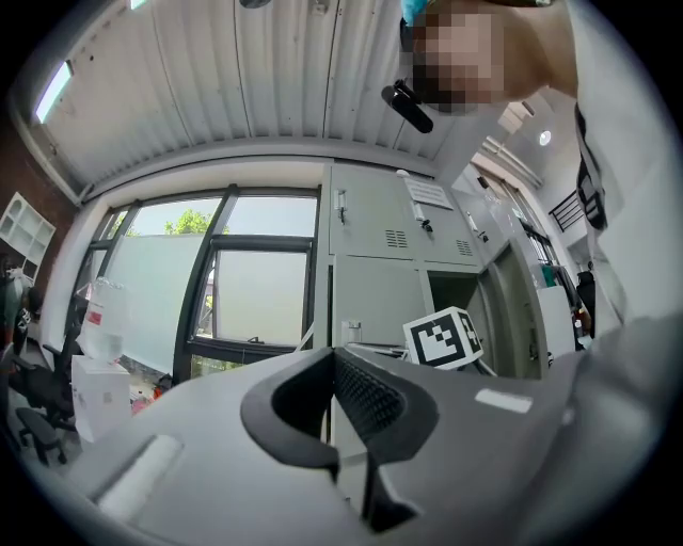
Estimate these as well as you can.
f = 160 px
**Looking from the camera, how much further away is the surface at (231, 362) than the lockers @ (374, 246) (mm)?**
427 millimetres

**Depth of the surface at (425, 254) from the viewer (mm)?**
470 millimetres

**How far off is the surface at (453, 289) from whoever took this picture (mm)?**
578 millimetres

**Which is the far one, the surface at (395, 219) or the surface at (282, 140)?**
the surface at (282, 140)

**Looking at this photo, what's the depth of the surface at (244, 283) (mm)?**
1238 millimetres

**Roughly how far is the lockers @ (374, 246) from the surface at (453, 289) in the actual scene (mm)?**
413 millimetres

